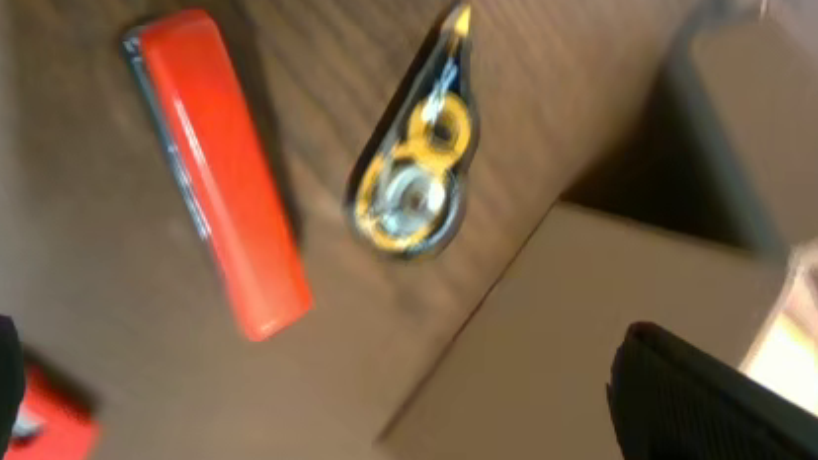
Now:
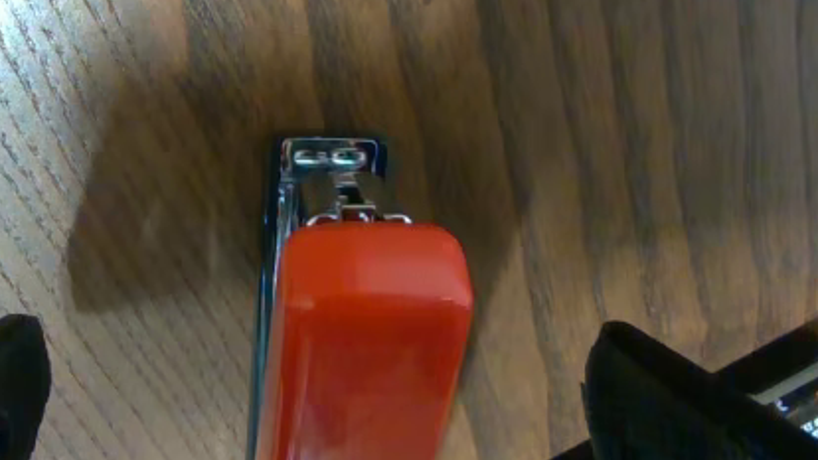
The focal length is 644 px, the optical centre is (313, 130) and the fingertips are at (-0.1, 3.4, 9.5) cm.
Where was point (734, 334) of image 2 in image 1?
[400, 50]
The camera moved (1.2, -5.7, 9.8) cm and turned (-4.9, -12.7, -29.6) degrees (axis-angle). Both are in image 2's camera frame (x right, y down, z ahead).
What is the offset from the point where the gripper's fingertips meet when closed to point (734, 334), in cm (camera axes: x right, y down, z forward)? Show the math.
Same point in image 1: (400, 50)
Lens distortion: small
Without the rotation = (400, 50) rotated by (4.9, 12.7, 29.6) degrees = (594, 85)
Parallax in y = 85 − 334 = -249 px
Pixels from centre = 85 − 130 = -45 px
Depth = (focal length × move down − pixels from centre × move ahead) ÷ parallax = (644 × (-5.7) − (-45) × 9.8) ÷ (-249) = (-3670.8 − (-441)) ÷ (-249) = -3229.8 ÷ (-249) = 13.0 cm
Right of the camera = (x − centre x) × depth ÷ focal length = (734 − 313) × 13.0 ÷ 644 = 8.5 cm
Down from the camera = (y − centre y) × depth ÷ focal length = (334 − 130) × 13.0 ÷ 644 = 4.1 cm
From the fingertips = (right, down, depth) − fingertips = (8.5, 4.1, 13.0) − (-0.1, 3.4, 9.5) = (8.6, 0.7, 3.5) cm
Between the fingers? no
